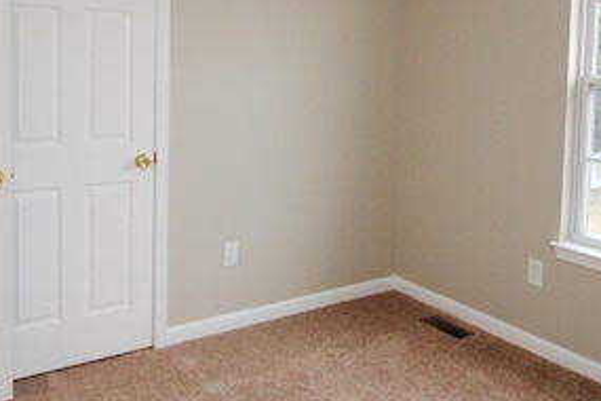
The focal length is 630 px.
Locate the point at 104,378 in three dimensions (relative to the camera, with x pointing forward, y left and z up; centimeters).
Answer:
(294, 88, -77)

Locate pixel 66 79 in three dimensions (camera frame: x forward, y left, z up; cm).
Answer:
(274, 105, 55)

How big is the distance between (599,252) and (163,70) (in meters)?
2.22

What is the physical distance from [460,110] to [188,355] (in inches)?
76.2

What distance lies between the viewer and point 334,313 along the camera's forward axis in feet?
12.3

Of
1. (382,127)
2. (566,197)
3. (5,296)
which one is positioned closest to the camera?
(5,296)

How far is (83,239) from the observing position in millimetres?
2956

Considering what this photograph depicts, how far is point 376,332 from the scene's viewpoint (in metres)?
3.51

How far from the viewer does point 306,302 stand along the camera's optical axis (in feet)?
12.4

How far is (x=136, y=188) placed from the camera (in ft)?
10.0

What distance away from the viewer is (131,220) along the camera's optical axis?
308 centimetres

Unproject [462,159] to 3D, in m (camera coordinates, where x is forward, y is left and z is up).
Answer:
(3.56, -0.91, 0.25)

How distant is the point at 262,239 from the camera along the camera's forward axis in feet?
11.6

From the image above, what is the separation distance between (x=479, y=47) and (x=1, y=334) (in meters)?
2.68

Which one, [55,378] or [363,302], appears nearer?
[55,378]

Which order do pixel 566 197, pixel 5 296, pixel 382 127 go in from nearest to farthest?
pixel 5 296 → pixel 566 197 → pixel 382 127

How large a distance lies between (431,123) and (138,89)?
1735 mm

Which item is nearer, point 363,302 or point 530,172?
point 530,172

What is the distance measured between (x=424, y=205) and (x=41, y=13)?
239 centimetres

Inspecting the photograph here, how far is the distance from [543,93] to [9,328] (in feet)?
8.66

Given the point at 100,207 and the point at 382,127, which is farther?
the point at 382,127

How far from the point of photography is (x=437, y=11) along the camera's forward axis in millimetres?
3573

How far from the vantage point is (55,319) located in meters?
2.94
